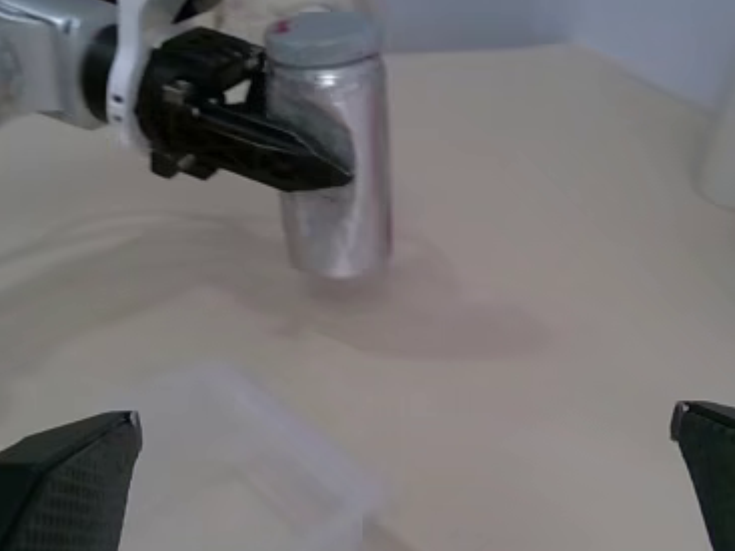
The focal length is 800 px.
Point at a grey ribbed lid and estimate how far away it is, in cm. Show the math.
Location: (319, 39)
Endpoints: (265, 40), (379, 40)
Size in the image = 379 - 265 = 114 px
True size: about 5.1 cm
Distance = focal length * true size / size in the image = 800 * 5.1 / 114 = 35.8 cm
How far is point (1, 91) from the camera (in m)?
0.37
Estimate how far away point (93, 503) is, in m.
0.09
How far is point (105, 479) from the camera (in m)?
0.09
